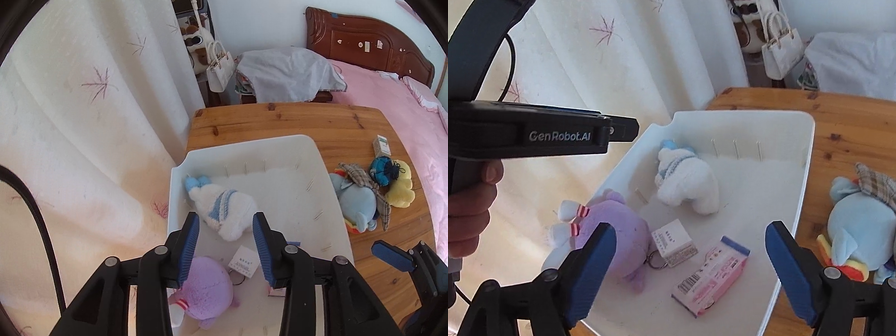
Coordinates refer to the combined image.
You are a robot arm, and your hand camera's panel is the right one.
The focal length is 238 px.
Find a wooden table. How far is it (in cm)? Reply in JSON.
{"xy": [881, 129], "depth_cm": 30.9}
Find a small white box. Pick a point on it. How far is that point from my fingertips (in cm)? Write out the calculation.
Where the fingertips would meet: at (693, 224), depth ~ 12.9 cm
Small white box: at (675, 242), depth ~ 25.8 cm
Ahead = object depth - fingertip depth = 25.8 - 12.9 = 12.9 cm
Right of the fingertips ~ -1.9 cm
Down from the fingertips ~ 5.9 cm
Distance = sqrt(ahead**2 + right**2 + down**2) = sqrt(12.9**2 + (-1.9)**2 + 5.9**2) = 14.3 cm
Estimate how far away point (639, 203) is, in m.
0.349
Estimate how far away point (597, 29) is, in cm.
30.4
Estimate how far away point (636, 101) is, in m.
0.390
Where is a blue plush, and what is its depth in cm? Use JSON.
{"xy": [858, 229], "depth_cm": 16.3}
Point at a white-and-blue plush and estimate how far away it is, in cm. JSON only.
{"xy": [686, 183], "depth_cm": 27.8}
